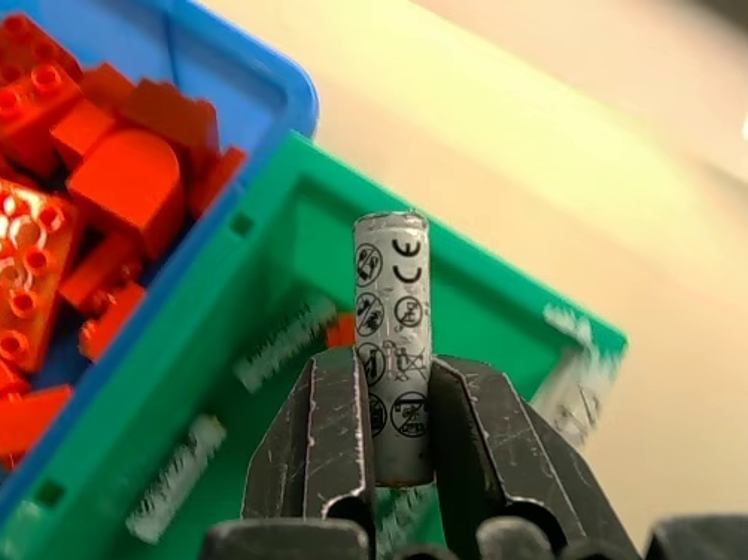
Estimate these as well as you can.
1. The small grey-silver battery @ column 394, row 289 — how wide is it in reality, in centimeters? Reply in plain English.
The true width of the small grey-silver battery @ column 394, row 289 is 1.3 centimetres.
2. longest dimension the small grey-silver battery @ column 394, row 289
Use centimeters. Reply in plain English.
Lengthwise, the small grey-silver battery @ column 394, row 289 comes in at around 4.8 centimetres.
